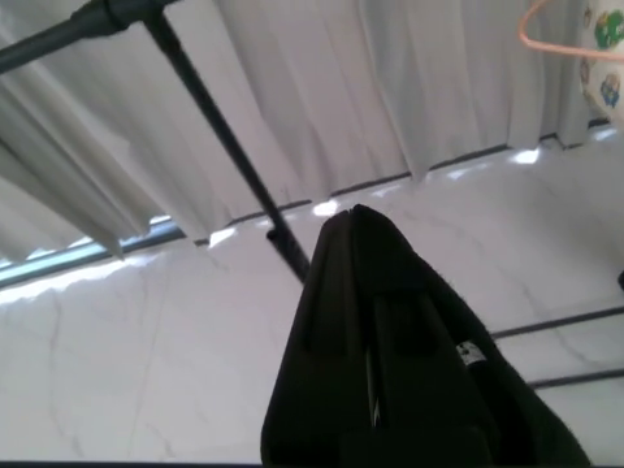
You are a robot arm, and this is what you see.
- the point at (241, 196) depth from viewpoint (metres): 1.8
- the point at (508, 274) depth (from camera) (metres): 1.3
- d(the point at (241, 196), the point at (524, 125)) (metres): 1.1
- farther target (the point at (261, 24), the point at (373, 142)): point at (373, 142)
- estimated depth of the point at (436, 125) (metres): 1.6
